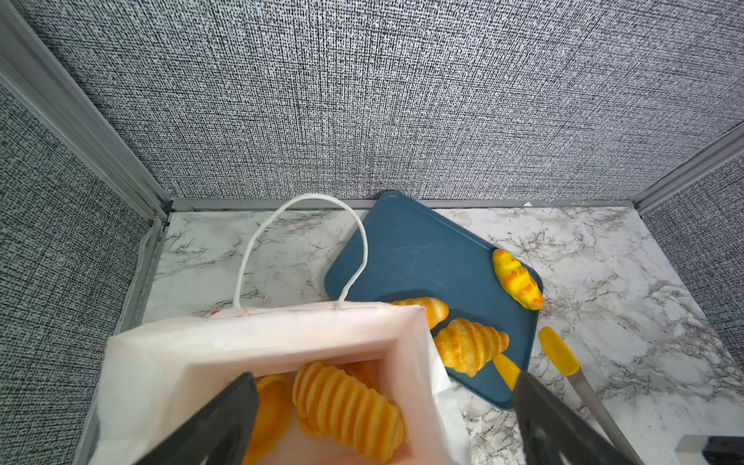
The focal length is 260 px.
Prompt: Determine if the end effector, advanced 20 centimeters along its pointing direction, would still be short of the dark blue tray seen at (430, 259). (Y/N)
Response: Y.

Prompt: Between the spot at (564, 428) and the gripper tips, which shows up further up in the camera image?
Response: The gripper tips.

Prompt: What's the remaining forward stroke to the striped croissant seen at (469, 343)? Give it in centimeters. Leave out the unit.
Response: 21.3

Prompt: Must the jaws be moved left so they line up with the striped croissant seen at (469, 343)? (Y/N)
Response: N.

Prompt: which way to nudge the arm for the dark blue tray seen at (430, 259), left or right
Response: right

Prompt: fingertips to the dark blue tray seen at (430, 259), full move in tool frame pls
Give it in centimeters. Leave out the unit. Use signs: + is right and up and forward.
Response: (10.3, -18.1, 37.2)

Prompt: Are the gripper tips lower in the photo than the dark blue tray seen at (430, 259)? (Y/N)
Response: Y.

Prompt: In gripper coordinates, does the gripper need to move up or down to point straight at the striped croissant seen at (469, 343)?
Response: down

